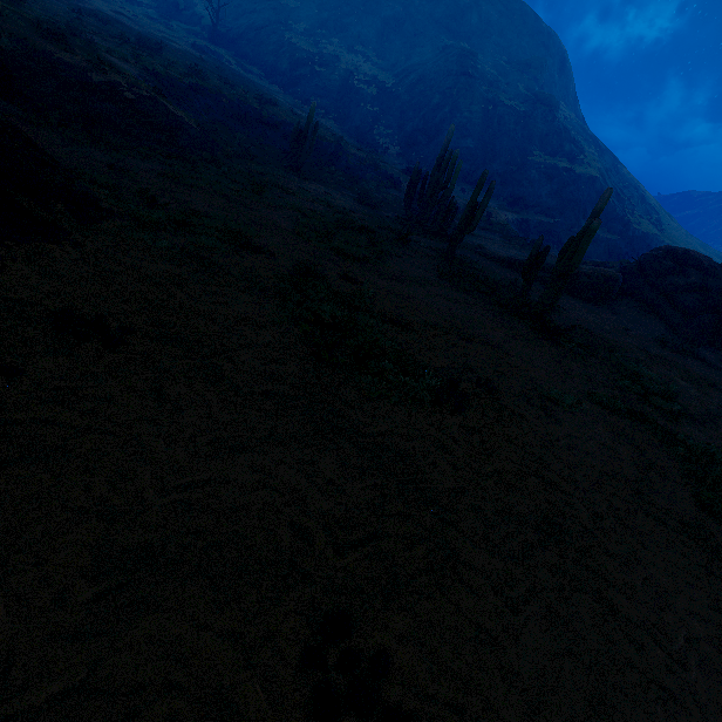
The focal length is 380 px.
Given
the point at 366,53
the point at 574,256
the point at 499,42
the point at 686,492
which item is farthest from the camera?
the point at 499,42

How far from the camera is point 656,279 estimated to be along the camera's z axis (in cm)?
1964

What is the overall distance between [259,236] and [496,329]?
257 inches

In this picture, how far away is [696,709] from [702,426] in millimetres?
7371

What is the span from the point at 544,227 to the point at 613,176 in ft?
99.5

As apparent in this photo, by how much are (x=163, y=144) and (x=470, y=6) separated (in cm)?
8285

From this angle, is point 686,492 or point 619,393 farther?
point 619,393

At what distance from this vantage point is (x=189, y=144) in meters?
16.9

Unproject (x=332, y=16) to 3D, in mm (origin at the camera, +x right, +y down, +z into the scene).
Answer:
(-4821, -57784, 63165)

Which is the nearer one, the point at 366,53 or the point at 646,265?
the point at 646,265

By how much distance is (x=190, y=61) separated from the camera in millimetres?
34006

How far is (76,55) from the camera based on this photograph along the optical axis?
15.6 meters

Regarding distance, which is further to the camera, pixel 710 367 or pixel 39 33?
pixel 39 33

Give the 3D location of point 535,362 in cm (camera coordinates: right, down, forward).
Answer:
(375, 4, 810)

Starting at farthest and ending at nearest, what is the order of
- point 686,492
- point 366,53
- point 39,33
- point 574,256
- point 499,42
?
point 499,42 → point 366,53 → point 39,33 → point 574,256 → point 686,492

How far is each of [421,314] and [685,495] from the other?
5.39 m

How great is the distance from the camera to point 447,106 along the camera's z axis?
5259 cm

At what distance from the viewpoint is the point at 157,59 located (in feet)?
86.1

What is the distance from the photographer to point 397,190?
3443 centimetres

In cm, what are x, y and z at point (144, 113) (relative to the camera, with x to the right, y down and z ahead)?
(-884, -1013, 1533)

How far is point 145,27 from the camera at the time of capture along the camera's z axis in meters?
40.8

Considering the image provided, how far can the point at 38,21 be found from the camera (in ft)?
50.7

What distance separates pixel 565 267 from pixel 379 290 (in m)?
5.50
